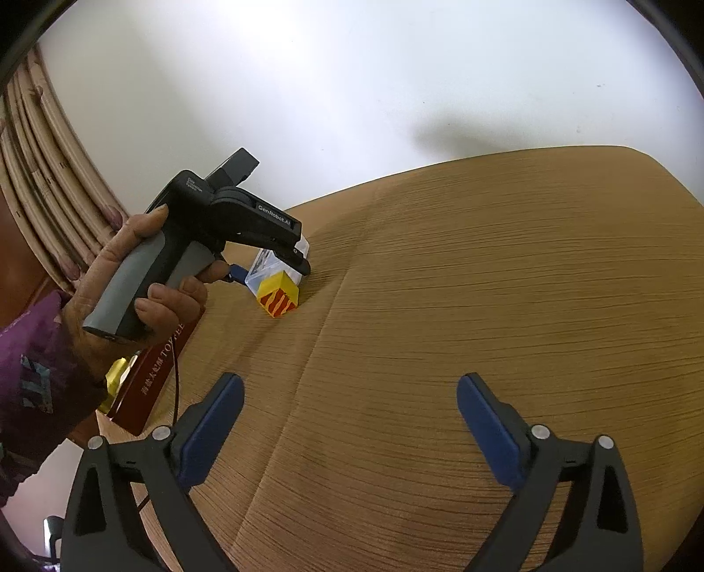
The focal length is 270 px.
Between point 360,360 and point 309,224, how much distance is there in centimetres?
30.3

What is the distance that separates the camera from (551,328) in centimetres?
13.3

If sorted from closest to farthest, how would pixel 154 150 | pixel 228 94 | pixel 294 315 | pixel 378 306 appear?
pixel 378 306 < pixel 294 315 < pixel 228 94 < pixel 154 150

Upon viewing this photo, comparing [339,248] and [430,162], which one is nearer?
[339,248]

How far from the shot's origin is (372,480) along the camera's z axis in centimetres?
12.4

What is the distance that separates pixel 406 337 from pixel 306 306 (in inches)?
4.69

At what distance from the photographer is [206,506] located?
14.3 cm

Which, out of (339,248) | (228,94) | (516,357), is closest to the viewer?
(516,357)

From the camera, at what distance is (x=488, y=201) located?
0.843ft

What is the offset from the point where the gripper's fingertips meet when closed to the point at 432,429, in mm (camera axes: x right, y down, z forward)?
(44, 36, 3)

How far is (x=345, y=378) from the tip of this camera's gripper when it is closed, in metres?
0.059

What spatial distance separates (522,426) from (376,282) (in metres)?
0.189

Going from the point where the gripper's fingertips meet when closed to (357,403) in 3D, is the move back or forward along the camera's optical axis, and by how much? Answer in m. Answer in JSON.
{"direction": "forward", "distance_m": 0.037}

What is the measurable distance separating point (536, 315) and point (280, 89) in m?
0.518

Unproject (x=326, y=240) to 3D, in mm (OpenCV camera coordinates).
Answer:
(-33, -80, 361)

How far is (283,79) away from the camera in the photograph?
354 mm

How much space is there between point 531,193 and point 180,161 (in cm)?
78.1

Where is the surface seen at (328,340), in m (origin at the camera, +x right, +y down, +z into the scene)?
(-0.018, 0.035, 0.219)

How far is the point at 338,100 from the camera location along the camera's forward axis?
37.2 cm

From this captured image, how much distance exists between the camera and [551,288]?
5.95 inches

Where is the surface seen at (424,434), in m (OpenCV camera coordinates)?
(0.041, 0.075, 0.132)

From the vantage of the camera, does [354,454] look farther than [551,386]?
Yes

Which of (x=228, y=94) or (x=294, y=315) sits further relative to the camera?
(x=228, y=94)

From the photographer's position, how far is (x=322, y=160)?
0.478m

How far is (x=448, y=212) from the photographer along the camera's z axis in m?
0.274

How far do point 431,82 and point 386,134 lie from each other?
0.126m

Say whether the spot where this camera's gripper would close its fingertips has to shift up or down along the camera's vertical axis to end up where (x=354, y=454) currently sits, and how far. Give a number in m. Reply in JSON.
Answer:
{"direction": "down", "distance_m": 0.055}
